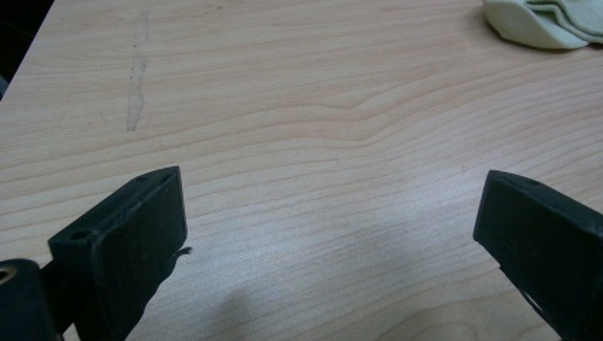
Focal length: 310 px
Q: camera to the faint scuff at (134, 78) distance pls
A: around 8.1 inches
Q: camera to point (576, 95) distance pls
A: around 7.0 inches
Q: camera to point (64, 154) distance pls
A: around 6.4 inches
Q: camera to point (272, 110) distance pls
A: around 7.1 inches
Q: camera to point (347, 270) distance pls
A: around 4.7 inches
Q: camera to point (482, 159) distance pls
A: around 5.9 inches
